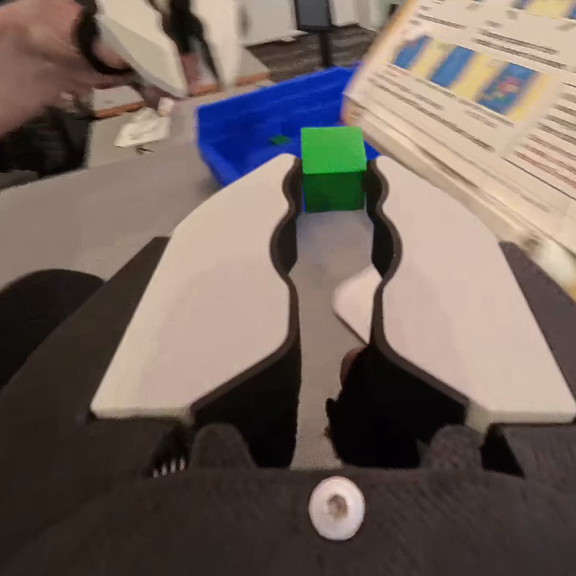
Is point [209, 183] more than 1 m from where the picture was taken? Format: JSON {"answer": false}
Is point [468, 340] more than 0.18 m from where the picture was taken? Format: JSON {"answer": false}
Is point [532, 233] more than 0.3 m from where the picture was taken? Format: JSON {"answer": false}
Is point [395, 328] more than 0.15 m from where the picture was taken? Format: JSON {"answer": false}
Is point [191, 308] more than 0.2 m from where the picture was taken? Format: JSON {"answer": false}
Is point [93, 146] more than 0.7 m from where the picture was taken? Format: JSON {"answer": true}
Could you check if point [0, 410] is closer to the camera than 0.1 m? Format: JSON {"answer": true}
